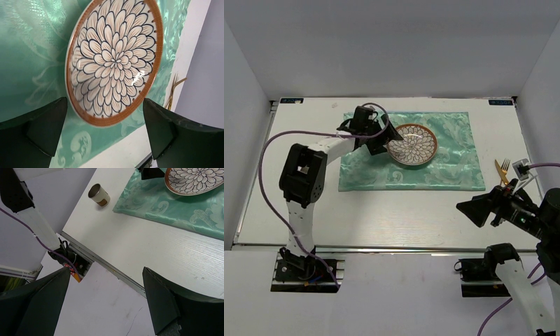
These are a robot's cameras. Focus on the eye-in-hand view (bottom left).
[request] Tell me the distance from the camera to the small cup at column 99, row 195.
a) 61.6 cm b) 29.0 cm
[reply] a
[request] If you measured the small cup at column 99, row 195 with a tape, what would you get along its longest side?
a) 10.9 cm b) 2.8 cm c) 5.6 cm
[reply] a
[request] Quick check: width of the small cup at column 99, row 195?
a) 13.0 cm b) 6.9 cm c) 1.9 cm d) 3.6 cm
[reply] b
